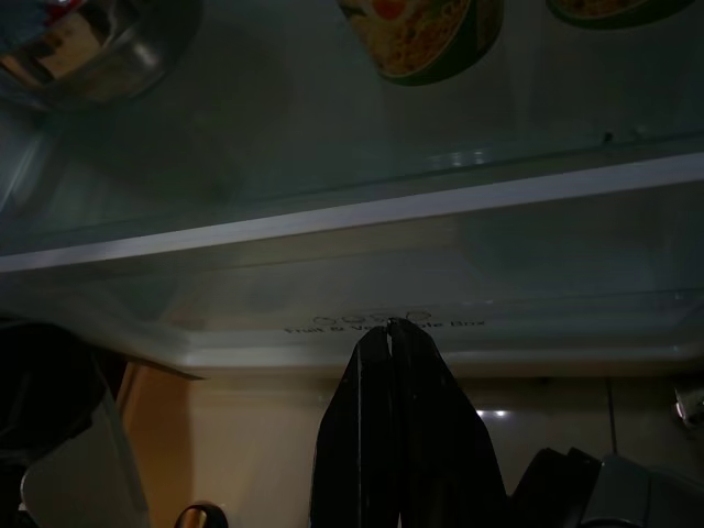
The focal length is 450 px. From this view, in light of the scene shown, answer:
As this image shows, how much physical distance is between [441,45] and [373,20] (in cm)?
3.8

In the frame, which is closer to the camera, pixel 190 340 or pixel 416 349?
pixel 416 349

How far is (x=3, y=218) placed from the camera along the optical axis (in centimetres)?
38.3

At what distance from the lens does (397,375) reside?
0.279 ft

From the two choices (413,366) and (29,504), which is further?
(29,504)

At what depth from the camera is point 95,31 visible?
0.30 metres

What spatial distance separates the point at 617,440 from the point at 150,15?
23.55 inches

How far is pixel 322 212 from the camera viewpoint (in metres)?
0.25

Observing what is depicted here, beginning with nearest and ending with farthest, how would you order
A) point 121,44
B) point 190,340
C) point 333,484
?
point 333,484
point 121,44
point 190,340

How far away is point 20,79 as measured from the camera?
320mm

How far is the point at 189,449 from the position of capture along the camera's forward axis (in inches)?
26.07

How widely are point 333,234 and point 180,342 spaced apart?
1.465 ft

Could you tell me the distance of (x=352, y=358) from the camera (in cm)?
9.0

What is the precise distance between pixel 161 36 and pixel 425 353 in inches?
14.10

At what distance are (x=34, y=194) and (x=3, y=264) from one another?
0.301 ft

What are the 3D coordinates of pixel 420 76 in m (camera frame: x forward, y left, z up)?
(0.252, -0.039, 0.103)

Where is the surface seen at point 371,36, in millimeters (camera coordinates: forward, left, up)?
(232, -10, 116)

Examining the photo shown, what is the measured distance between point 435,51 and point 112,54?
0.781 feet

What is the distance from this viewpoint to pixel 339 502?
6.5 centimetres

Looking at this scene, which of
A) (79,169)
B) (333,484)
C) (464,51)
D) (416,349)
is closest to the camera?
(333,484)

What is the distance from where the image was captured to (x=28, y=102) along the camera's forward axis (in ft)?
1.12

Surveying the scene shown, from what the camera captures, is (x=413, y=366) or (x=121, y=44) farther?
(x=121, y=44)

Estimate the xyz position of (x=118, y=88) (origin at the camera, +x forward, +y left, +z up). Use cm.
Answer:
(34.2, 18.1, 13.1)
